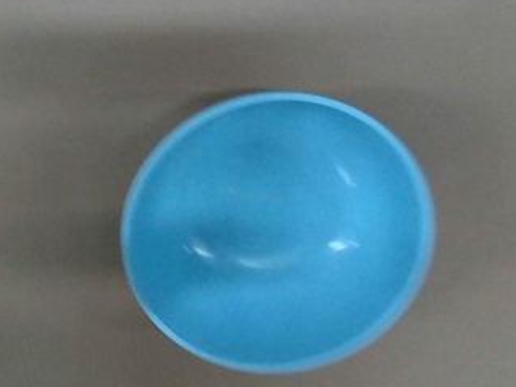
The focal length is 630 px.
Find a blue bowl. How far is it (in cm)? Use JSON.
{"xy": [279, 223], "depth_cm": 31.6}
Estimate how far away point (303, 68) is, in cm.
29.6
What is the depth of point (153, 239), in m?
0.295
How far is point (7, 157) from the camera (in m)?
0.311
